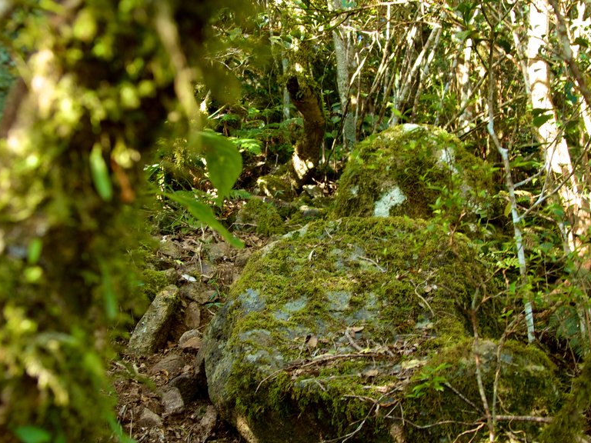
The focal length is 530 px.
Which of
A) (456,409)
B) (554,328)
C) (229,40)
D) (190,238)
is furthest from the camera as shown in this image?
(190,238)

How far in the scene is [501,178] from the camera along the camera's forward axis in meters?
6.09

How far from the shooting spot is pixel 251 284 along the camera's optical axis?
3.99 metres

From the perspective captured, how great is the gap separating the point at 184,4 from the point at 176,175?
6.50m

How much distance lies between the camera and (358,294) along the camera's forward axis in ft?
12.3

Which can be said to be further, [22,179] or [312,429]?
[312,429]

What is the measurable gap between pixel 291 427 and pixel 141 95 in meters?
2.65

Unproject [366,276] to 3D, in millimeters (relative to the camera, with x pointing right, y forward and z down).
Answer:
(521, 3883, 402)

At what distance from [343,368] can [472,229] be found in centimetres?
220

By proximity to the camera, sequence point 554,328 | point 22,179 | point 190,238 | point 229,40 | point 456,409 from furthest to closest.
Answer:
point 190,238 > point 554,328 > point 456,409 > point 229,40 > point 22,179

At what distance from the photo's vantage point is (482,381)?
2730mm

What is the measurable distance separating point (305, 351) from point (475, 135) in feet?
13.5

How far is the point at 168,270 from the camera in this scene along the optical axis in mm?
5259

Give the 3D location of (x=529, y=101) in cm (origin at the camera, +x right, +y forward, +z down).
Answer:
(217, 487, -111)

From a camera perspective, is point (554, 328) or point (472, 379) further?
point (554, 328)

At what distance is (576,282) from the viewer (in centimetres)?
347

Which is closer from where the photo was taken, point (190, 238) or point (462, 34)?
point (462, 34)

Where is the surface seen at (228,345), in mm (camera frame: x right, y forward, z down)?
(-435, 3520, 815)

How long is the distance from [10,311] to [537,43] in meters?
4.92

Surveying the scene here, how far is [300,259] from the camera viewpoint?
166 inches

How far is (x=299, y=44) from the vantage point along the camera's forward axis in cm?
729

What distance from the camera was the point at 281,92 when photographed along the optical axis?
963cm

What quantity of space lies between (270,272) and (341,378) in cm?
131
